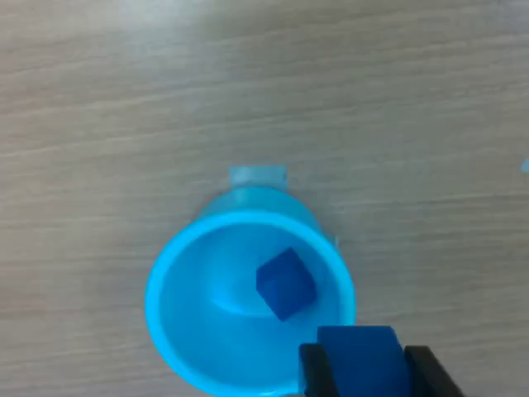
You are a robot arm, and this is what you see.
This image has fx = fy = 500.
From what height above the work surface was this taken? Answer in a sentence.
The lens's height over the work surface is 286 millimeters.

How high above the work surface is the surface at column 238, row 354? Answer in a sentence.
The surface at column 238, row 354 is 51 millimeters above the work surface.

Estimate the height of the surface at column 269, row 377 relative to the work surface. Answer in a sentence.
Relative to the work surface, the height of the surface at column 269, row 377 is 72 millimeters.

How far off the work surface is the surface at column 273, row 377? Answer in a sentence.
Measured up from the work surface, the surface at column 273, row 377 is at 73 millimeters.

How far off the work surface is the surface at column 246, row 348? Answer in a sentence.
Relative to the work surface, the height of the surface at column 246, row 348 is 44 millimeters.

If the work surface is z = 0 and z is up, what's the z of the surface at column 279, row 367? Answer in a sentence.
The surface at column 279, row 367 is 66 millimeters above the work surface.

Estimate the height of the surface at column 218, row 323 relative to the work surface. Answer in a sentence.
Relative to the work surface, the height of the surface at column 218, row 323 is 27 millimeters.

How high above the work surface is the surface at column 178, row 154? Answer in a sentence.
The surface at column 178, row 154 is 0 millimeters above the work surface.

